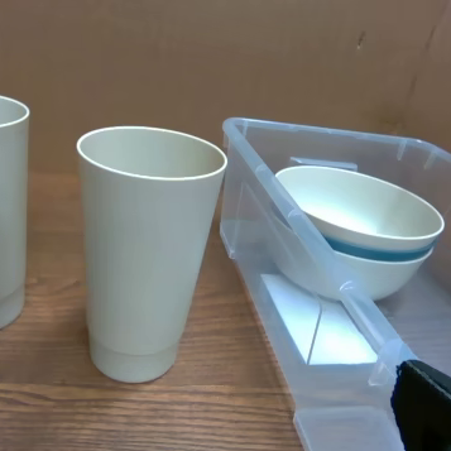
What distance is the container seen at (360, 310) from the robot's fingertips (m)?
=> 0.131 m
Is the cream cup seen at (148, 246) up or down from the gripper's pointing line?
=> Down
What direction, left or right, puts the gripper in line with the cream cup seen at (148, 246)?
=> Left
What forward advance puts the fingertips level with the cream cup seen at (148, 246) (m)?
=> 0.133 m
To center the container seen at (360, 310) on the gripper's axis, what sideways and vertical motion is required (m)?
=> 0.080 m to the right / 0.050 m down
